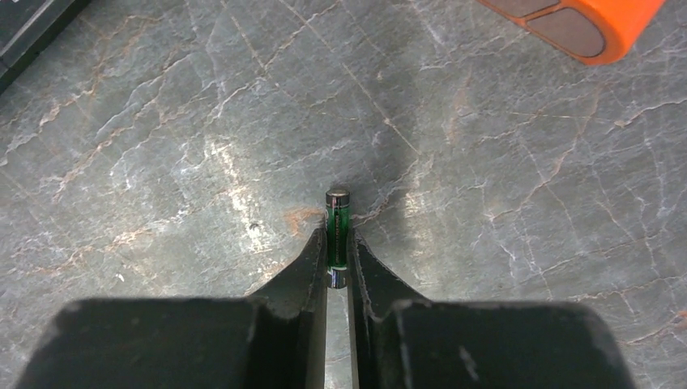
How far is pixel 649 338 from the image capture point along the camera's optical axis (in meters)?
0.163

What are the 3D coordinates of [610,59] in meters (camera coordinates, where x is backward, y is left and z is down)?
(-0.113, -0.088, -0.044)

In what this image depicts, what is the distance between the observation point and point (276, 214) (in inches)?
5.97

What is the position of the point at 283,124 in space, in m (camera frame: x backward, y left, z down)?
(-0.139, 0.023, -0.028)

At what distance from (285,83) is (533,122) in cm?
9.7

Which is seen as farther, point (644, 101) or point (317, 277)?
point (644, 101)

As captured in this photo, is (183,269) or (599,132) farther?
(183,269)

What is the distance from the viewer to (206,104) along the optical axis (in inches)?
5.43

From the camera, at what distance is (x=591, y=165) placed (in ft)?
0.455

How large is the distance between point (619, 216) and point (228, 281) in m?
0.173

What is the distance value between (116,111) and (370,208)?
0.111 meters

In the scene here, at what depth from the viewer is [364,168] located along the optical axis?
143 mm

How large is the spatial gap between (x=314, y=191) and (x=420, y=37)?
72mm

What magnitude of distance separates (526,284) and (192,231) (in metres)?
0.152

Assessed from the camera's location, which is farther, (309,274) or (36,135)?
(36,135)

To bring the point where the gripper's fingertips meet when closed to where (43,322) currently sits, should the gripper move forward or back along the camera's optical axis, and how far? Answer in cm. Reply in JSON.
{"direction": "forward", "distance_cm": 2.7}

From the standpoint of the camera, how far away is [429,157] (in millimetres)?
141

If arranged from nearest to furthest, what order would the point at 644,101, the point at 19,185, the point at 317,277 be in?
the point at 317,277, the point at 644,101, the point at 19,185

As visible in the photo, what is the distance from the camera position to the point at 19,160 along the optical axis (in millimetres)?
149

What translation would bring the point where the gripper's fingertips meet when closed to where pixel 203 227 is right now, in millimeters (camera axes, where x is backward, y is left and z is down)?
(-6, 60, -3)

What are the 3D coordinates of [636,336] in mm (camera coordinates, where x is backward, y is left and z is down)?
(-163, -139, 66)

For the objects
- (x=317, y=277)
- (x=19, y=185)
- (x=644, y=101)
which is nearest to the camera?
(x=317, y=277)

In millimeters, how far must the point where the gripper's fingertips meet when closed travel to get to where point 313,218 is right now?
13

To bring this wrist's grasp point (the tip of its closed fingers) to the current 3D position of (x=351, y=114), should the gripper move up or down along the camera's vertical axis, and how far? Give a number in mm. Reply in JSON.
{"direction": "up", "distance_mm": 48}

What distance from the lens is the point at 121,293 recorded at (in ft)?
0.553

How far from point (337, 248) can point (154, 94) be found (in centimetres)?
9.6

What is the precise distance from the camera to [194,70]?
134mm
